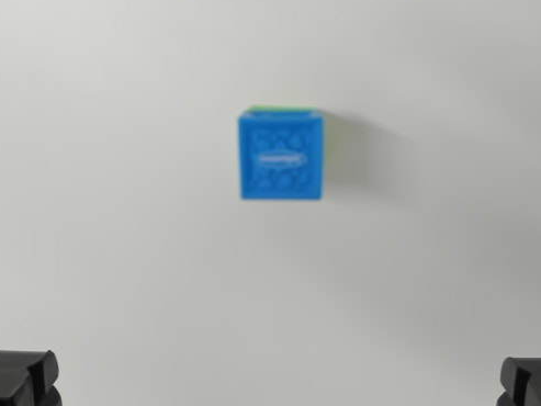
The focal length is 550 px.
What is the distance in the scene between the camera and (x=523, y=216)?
1.527 feet

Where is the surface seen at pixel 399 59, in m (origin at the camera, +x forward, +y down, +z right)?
(0.437, -0.112, 0.101)

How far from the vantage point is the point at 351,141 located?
45.4cm

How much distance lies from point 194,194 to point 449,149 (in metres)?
0.214

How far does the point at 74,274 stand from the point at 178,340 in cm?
10.8

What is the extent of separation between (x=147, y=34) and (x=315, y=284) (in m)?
0.247

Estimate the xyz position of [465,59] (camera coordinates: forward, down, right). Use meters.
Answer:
(0.436, -0.112, 0.153)

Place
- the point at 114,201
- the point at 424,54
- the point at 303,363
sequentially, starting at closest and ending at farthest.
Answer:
the point at 424,54 < the point at 114,201 < the point at 303,363

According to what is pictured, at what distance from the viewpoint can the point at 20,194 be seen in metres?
0.475

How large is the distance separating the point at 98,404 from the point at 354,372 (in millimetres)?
242

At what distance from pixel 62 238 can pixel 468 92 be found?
358 millimetres

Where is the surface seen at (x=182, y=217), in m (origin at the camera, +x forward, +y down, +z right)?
(0.475, 0.013, -0.075)

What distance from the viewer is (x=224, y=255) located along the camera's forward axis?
18.99 inches

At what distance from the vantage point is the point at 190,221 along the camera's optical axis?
476 mm

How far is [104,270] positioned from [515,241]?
356mm

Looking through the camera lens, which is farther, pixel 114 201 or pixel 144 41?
pixel 114 201

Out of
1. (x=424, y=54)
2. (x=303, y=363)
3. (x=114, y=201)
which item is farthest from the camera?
(x=303, y=363)

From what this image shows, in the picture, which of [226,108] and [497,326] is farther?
[497,326]

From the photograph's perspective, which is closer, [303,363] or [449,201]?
[449,201]

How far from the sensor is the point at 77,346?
50.8cm

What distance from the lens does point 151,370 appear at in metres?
0.512

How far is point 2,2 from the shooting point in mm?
438

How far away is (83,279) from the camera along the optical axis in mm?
492
